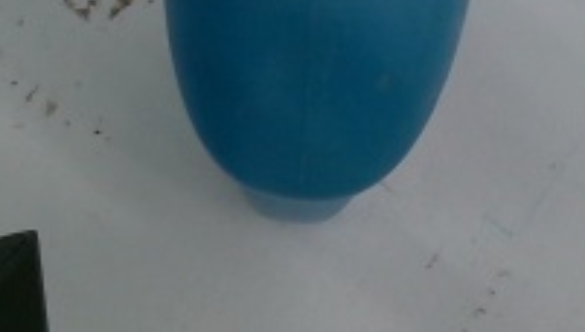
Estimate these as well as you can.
Input: Is it more than 18 inches from the camera to the surface at (x=240, y=321)? Return a boolean.
Output: False
Input: Camera distance of the surface at (x=228, y=298) (inches)? Round it. Use a full sentence.
Output: The distance from the camera to the surface at (x=228, y=298) is 10 inches.
Input: Estimate the camera's range to the surface at (x=394, y=257). Use inches. Round it. Use a full sentence.
Output: Along the camera's viewing axis, the surface at (x=394, y=257) is 10 inches out.
Input: If I'm looking through this camera, how far away is the surface at (x=560, y=7) (inches)? Round it. Use a full sentence.
Output: Looking through the camera, the surface at (x=560, y=7) is about 11 inches away.
Input: How much distance lies between the surface at (x=394, y=257) and the surface at (x=228, y=298), point to point (inches)? Round it. Use a full sentence.
Output: The estimated distance from the surface at (x=228, y=298) to the surface at (x=394, y=257) is 3 inches.
Input: Tell me the distance from the viewpoint to the surface at (x=507, y=59). Use inches. Round it. Use a full sentence.
Output: The distance from the camera to the surface at (x=507, y=59) is 11 inches.
